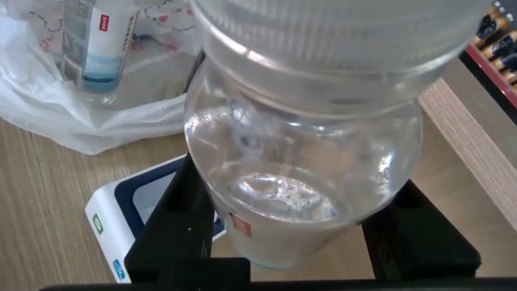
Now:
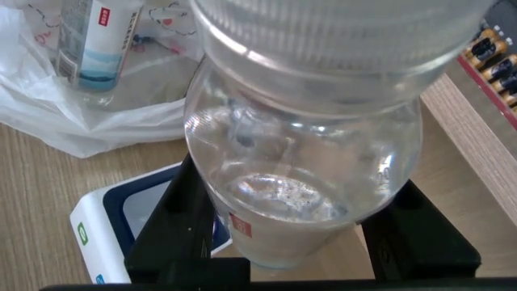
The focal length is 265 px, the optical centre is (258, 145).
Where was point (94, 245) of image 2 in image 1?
[109, 233]
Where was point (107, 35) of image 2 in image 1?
[107, 40]
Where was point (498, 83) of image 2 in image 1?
[498, 61]
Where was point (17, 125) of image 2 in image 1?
[30, 127]
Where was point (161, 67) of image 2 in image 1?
[160, 64]
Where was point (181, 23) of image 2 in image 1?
[176, 19]
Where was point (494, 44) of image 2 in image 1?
[495, 20]
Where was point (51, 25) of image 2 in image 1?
[53, 30]
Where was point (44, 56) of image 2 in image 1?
[50, 61]
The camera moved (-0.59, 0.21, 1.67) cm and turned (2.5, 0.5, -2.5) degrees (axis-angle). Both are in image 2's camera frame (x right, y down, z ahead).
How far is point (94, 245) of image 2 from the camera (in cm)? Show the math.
Match in image 1: (109, 233)
Lens distortion: small
Corrected for the turn = (109, 233) rotated by (-2.5, -0.5, 2.5) degrees = (100, 240)
Shift in x = 100 − 94 = 6 px, too small to triangulate
Depth ≈ 20.5 cm
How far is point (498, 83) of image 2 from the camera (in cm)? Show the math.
Match in image 1: (498, 61)
Lens distortion: small
Corrected for the turn = (498, 61) rotated by (-2.5, -0.5, 2.5) degrees = (494, 84)
Shift in x = 494 − 498 = -4 px, too small to triangulate
Depth ≈ 149.1 cm
